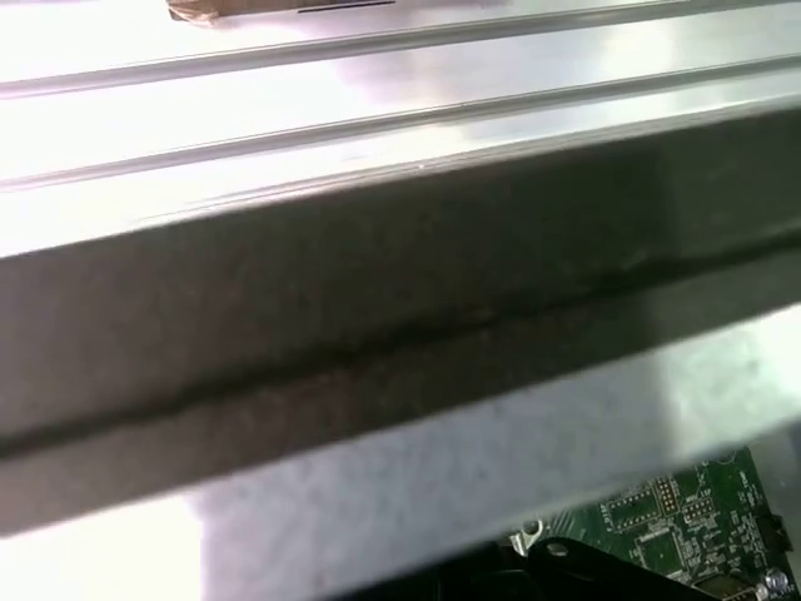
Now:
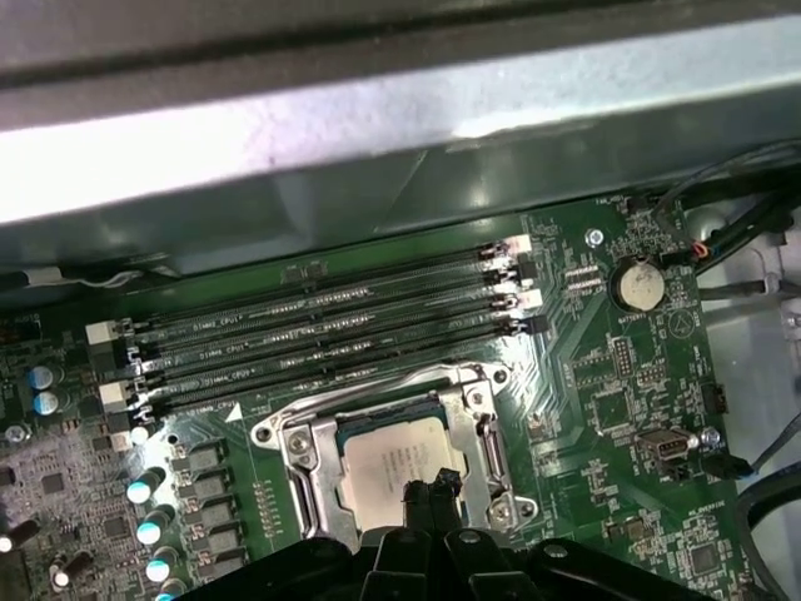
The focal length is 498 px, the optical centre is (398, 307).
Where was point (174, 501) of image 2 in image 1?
out of view
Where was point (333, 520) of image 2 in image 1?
out of view
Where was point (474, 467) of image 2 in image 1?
out of view
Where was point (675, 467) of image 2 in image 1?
out of view
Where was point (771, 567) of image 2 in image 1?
out of view
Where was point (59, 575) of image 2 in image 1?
out of view
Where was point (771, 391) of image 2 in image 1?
out of view
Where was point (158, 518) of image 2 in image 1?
out of view
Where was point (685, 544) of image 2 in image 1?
out of view
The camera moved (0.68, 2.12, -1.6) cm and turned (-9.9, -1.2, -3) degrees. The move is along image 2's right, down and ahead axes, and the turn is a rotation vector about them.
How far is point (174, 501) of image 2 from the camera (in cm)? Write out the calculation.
Same point in image 1: out of view, so can't triangulate
Depth ≈ 18.4 cm
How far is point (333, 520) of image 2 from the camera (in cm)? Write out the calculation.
Same point in image 1: out of view, so can't triangulate
Depth ≈ 18.7 cm
